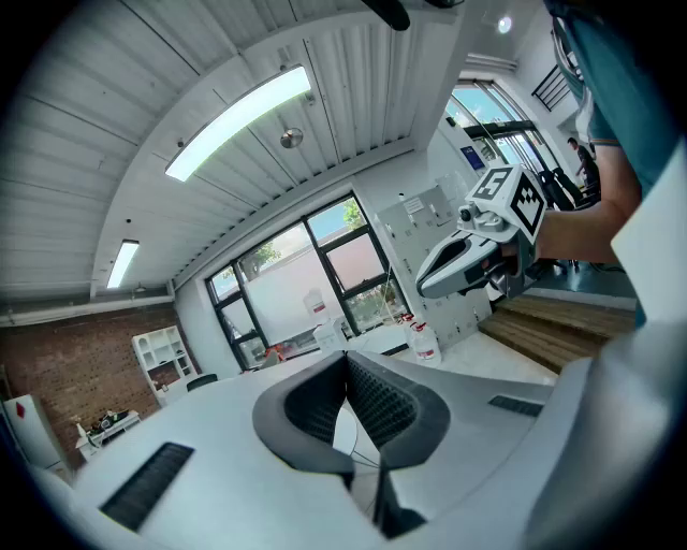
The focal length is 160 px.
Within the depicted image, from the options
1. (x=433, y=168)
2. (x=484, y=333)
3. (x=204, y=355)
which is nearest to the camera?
(x=484, y=333)

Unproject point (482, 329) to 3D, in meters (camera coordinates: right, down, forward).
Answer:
(1.962, 0.813, 1.856)

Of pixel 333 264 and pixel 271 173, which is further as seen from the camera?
pixel 333 264

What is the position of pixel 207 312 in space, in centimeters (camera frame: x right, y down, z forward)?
(-332.5, 95.5, 318.6)

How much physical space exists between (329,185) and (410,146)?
173.4 centimetres

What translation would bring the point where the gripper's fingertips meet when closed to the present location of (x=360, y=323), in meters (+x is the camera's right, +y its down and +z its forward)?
(0.273, 0.931, 2.917)

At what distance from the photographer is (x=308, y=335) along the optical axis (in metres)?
3.174

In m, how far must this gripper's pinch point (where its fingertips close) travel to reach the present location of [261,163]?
2.598

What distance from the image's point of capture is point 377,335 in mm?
2561

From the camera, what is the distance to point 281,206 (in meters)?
2.771

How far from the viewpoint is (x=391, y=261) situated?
283.5cm

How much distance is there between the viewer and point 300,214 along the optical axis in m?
3.063

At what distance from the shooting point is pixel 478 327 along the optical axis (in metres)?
1.969

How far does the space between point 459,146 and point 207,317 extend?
6.867 m

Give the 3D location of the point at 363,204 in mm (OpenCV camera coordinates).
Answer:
(321, -1223, 2785)

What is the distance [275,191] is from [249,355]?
3712mm

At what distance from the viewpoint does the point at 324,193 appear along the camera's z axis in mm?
2823

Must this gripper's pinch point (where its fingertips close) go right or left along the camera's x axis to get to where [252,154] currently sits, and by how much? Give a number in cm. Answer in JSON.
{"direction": "left", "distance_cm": 116.9}

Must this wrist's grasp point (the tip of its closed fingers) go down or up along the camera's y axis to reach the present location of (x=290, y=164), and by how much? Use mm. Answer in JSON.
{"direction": "up", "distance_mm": 1700}

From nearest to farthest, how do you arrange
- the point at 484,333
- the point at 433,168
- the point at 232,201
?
the point at 484,333 → the point at 232,201 → the point at 433,168

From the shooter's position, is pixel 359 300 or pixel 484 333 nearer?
pixel 484 333

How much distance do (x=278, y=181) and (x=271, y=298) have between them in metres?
2.311

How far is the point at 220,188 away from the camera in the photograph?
5.926 ft

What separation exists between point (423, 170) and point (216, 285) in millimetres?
5401

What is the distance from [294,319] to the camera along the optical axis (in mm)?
3216

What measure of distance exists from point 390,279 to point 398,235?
1039 millimetres

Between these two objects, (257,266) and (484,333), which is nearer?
(484,333)
